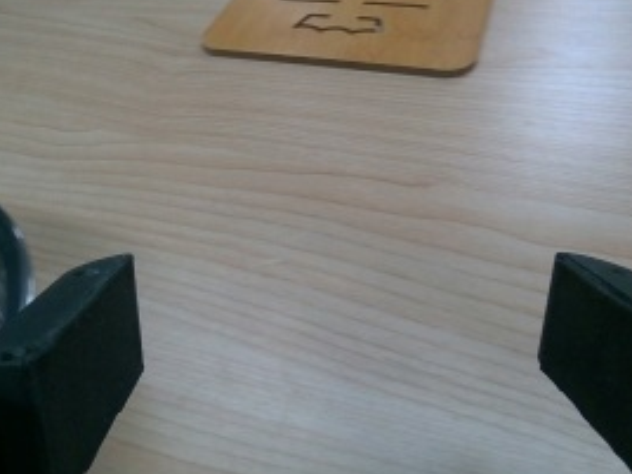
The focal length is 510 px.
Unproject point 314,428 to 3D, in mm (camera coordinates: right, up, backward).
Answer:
(0, -54, -142)

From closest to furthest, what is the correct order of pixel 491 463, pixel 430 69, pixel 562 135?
pixel 491 463, pixel 562 135, pixel 430 69

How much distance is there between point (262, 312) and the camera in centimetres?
16.7

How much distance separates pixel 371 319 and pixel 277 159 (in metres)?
0.08

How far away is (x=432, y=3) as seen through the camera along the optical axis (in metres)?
0.27

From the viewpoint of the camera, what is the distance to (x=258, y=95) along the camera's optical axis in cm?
24.1

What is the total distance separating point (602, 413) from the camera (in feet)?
0.27

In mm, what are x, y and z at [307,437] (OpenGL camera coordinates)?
(-2, -56, -141)

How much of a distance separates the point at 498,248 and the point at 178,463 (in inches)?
4.76

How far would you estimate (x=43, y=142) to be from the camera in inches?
9.28

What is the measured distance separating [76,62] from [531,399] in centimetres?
27.2

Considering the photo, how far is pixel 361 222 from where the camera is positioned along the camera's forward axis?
18.7cm

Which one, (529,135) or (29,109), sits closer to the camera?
(529,135)

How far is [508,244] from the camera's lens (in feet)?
0.57

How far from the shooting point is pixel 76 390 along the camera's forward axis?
0.233 feet

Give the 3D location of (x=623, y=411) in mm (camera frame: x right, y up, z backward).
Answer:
(46, -26, -78)

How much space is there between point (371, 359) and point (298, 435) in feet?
0.10

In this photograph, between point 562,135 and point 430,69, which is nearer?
point 562,135

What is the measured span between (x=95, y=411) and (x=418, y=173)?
0.498 feet

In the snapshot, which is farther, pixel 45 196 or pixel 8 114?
pixel 8 114

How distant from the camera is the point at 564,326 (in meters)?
0.09

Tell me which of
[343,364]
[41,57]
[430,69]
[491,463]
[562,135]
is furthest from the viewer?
[41,57]

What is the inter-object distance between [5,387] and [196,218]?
0.14 meters
